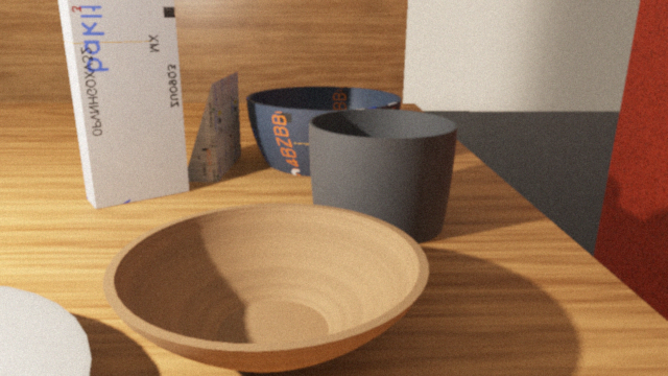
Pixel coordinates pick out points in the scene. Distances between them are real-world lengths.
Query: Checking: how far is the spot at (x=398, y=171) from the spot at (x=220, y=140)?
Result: about 20.5 centimetres
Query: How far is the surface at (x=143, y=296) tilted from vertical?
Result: about 44°
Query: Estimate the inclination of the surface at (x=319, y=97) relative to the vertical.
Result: about 5°
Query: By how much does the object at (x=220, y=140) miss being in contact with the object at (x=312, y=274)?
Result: about 17.0 centimetres
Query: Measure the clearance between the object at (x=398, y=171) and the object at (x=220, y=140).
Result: about 10.8 centimetres
